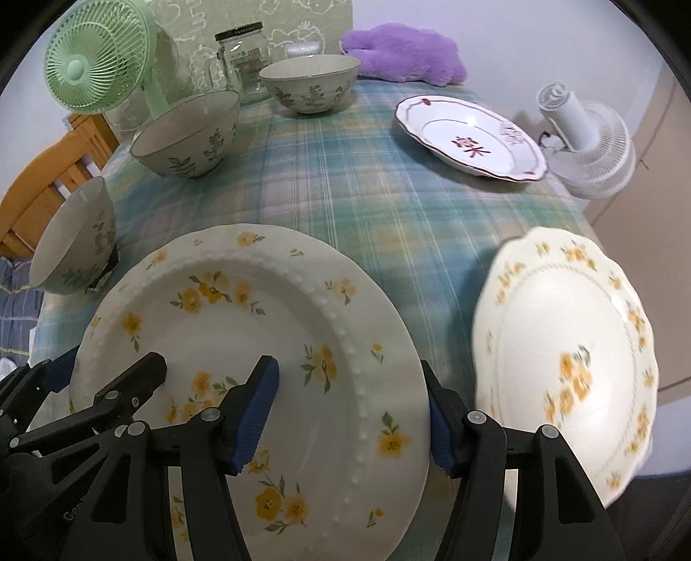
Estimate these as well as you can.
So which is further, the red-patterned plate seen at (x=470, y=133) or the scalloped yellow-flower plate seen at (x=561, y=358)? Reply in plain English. Between the red-patterned plate seen at (x=470, y=133) and the scalloped yellow-flower plate seen at (x=561, y=358), the greater distance from the camera belongs to the red-patterned plate.
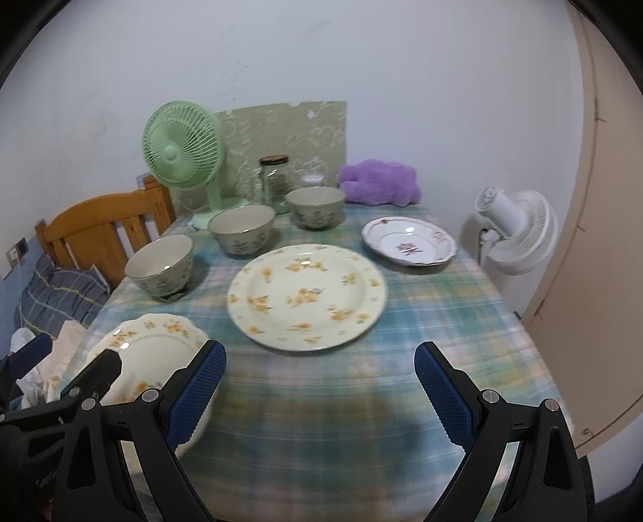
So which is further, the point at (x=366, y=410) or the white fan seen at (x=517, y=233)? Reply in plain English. Between the point at (x=366, y=410) and the white fan seen at (x=517, y=233), the greater distance from the camera belongs to the white fan seen at (x=517, y=233).
